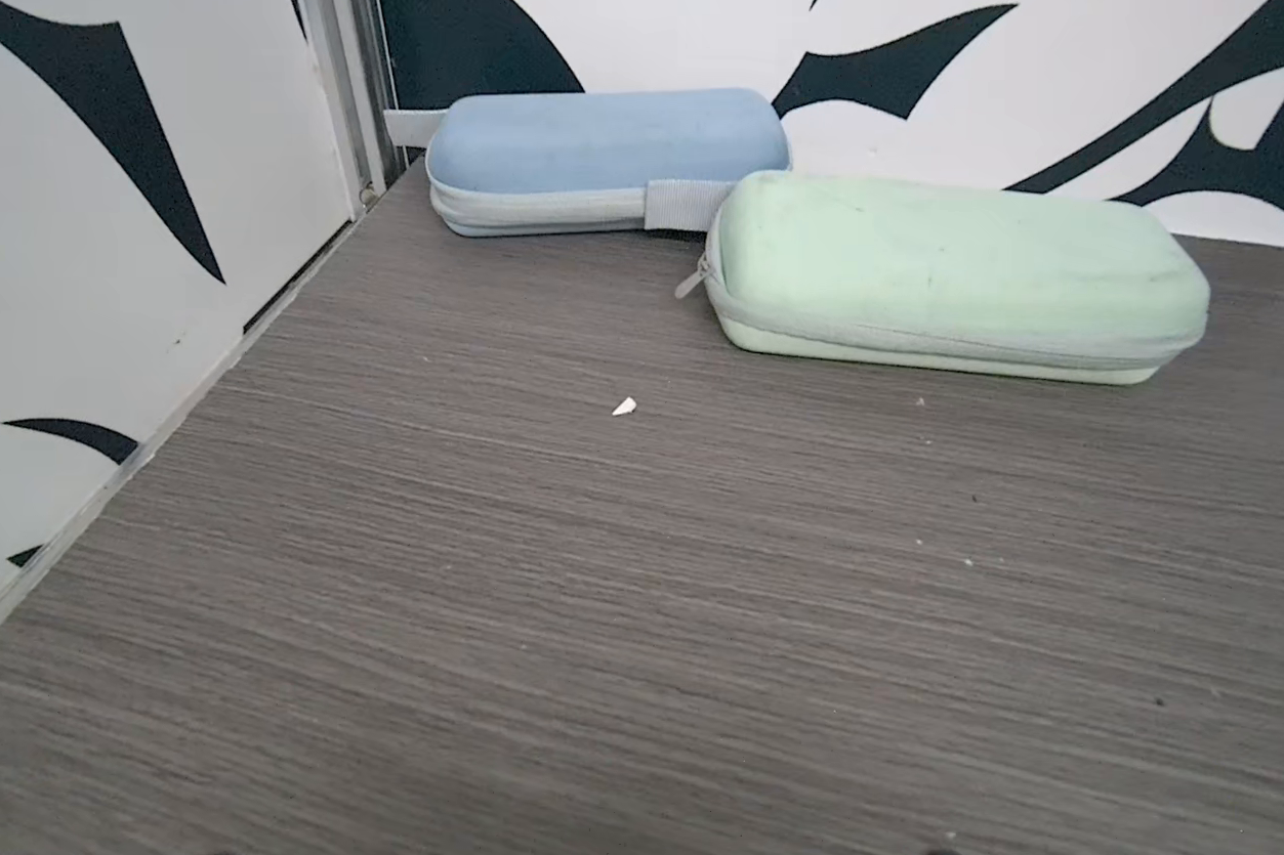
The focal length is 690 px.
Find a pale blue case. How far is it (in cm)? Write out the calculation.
Location: (599, 146)
Opposite edges: (425, 168), (789, 157)
Apparent size = sqrt((789 - 425)**2 + (168 - 157)**2) = 364 px
Real size ~ 18.0 cm
Distance from the camera = focal length * real size / apparent size = 690 * 18.0 / 364 = 34.1 cm
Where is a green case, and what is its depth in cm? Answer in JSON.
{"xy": [948, 269], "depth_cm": 25.3}
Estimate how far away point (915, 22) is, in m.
0.350
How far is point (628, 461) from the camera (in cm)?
24.2
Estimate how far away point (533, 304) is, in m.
0.308
